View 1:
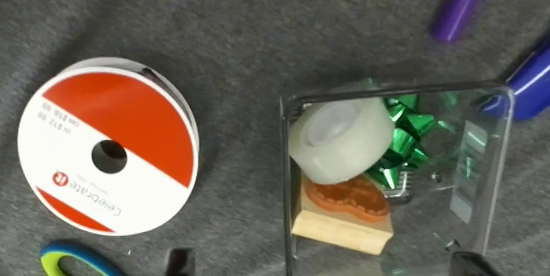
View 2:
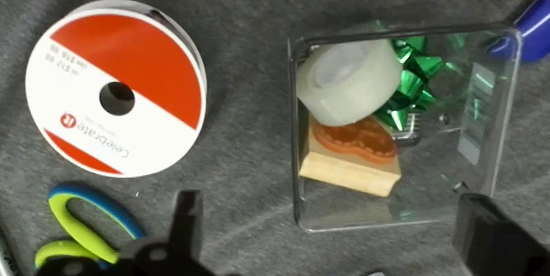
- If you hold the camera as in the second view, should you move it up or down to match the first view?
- up
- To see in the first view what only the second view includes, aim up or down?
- down
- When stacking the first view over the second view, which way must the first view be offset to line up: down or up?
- up
